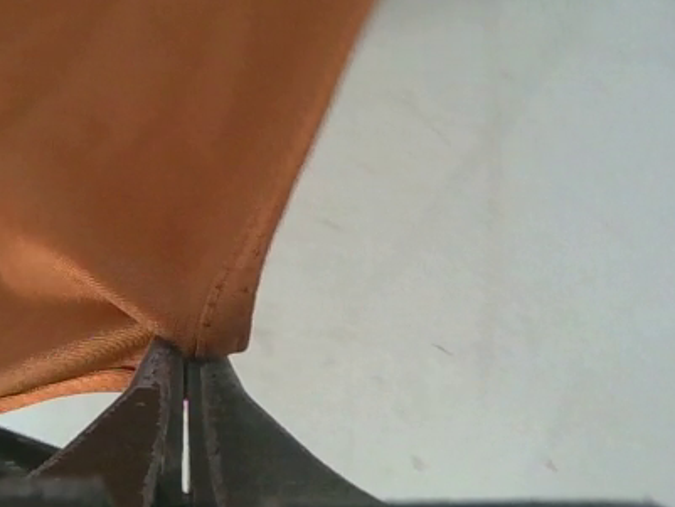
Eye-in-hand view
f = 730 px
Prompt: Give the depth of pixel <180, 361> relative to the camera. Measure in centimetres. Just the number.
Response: 12.2

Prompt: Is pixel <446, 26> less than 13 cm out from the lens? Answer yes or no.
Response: no

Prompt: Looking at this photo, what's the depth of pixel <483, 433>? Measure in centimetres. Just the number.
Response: 33.2

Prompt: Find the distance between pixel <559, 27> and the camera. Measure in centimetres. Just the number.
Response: 29.0

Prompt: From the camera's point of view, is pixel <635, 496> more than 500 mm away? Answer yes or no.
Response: no

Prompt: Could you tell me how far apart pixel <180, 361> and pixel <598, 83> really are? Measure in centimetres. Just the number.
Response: 22.0

